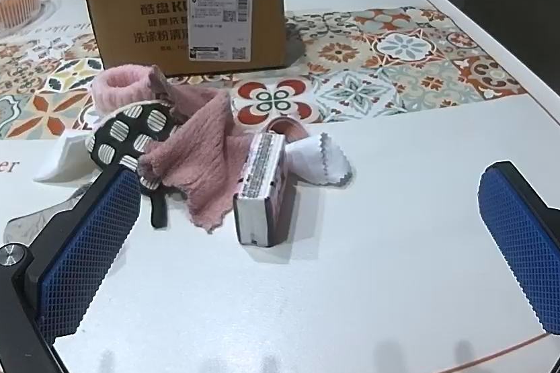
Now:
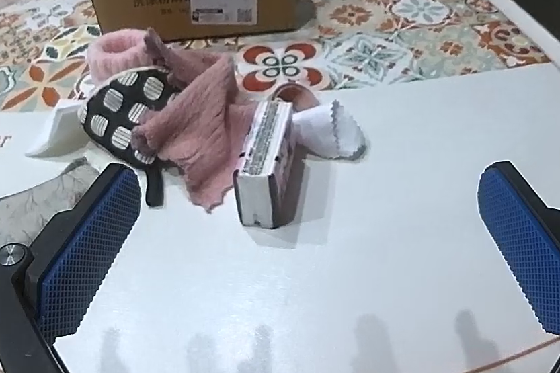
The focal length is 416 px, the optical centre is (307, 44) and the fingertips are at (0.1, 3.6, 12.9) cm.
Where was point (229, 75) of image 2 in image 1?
[226, 109]
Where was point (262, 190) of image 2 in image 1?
[258, 212]
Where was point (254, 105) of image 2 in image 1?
[250, 136]
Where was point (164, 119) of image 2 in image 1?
[168, 148]
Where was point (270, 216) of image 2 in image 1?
[266, 235]
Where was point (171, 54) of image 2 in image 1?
[173, 89]
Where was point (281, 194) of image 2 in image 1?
[276, 216]
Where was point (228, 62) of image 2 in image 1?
[225, 97]
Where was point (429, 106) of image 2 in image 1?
[411, 136]
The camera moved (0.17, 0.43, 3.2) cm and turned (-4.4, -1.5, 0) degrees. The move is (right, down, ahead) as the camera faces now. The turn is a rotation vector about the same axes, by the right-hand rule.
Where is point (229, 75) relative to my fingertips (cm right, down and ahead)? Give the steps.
In image 1: (226, 109)
Lens distortion: too large to triangulate
Depth ≈ 32.8 cm
Right of the camera ≈ -6.3 cm
Down from the camera ≈ 2.5 cm
Offset = (right, down, depth) - fingertips = (-6.3, 2.5, 32.8) - (0.1, 3.6, 12.9) = (-6.4, -1.1, 19.9) cm
Between the fingers? no
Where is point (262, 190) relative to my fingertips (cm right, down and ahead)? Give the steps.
In image 1: (258, 212)
Lens distortion: too large to triangulate
Depth ≈ 22.8 cm
Right of the camera ≈ -2.6 cm
Down from the camera ≈ 8.4 cm
Offset = (right, down, depth) - fingertips = (-2.6, 8.4, 22.8) - (0.1, 3.6, 12.9) = (-2.7, 4.8, 9.9) cm
Between the fingers? no
